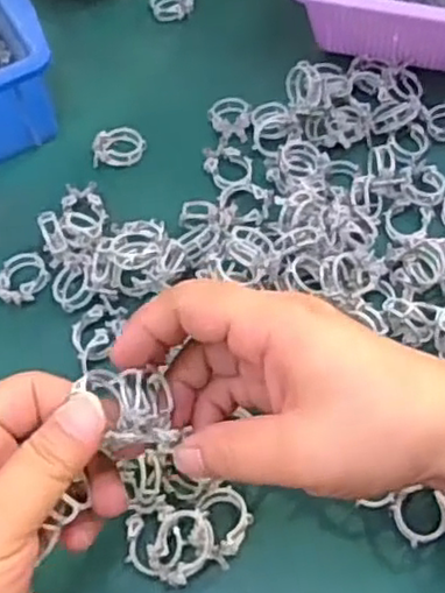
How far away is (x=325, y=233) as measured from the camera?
38.9 cm

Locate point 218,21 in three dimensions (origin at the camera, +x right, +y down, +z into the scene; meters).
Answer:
(-0.003, -0.196, 0.509)

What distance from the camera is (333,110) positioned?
442mm

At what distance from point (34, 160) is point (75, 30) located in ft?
0.392

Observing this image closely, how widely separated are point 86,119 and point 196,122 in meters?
0.074

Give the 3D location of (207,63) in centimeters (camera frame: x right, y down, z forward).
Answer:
(-1.0, -16.1, 49.7)

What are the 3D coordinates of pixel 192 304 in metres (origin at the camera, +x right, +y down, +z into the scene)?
(-0.011, 0.002, 0.268)

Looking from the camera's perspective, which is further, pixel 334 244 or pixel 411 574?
pixel 334 244

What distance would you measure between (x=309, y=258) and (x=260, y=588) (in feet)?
0.519

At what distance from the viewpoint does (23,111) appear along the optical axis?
44.5 centimetres

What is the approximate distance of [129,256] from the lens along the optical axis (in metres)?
0.395

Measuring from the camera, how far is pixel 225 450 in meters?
0.270

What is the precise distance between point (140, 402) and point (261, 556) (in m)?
0.110

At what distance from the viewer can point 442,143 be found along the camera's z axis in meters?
0.446

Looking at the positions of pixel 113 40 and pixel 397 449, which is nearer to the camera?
pixel 397 449

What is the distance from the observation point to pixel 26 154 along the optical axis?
47.2cm

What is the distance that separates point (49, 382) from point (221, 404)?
0.070 meters

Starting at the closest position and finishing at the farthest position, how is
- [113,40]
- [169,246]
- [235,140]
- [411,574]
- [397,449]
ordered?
[397,449]
[411,574]
[169,246]
[235,140]
[113,40]

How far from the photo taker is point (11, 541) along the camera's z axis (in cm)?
25.0

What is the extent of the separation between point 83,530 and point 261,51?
1.109 feet

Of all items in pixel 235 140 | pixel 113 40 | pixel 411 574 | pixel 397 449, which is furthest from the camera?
pixel 113 40

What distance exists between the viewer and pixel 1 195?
45.8 centimetres

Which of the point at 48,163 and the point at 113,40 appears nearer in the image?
the point at 48,163
